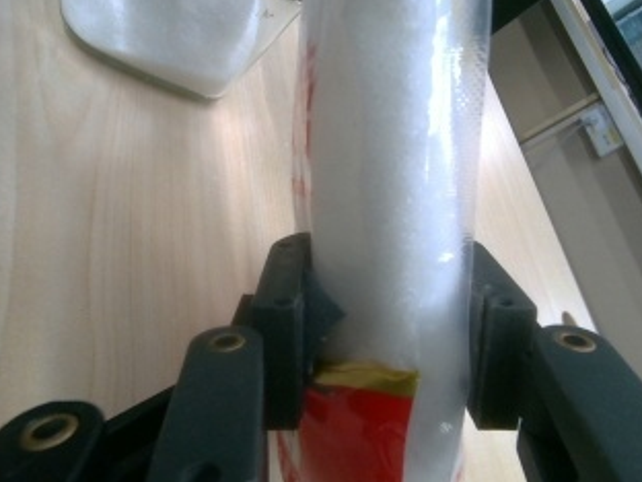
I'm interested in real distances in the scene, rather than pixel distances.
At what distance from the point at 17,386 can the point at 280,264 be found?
0.084 meters

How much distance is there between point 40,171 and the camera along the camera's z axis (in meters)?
0.142

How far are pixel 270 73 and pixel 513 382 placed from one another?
0.698ft

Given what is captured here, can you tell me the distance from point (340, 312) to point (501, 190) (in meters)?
0.395

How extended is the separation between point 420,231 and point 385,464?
3.9 cm

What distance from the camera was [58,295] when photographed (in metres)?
0.132

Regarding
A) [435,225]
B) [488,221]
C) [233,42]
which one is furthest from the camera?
[488,221]

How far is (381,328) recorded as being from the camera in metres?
0.076

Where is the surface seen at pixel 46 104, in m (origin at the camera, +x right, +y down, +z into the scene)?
(-0.093, -0.046, 0.152)

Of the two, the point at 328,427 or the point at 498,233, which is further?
the point at 498,233

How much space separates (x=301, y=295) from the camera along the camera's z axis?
7.8 centimetres

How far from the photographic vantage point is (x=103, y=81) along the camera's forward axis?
171mm

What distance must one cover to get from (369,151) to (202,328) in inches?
4.33

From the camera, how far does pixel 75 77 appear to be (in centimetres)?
16.3

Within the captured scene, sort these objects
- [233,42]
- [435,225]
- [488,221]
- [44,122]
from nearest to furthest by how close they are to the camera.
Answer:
[435,225], [44,122], [233,42], [488,221]

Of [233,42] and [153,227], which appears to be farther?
[233,42]

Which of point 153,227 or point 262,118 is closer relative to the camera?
point 153,227

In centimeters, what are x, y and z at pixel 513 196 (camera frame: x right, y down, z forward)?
(19.4, -4.4, 44.4)

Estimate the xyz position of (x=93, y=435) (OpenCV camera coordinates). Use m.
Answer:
(-0.028, 0.024, 0.056)

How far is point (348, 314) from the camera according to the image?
0.078 m

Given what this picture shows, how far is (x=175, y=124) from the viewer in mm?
187

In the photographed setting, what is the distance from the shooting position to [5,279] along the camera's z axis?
0.408 ft
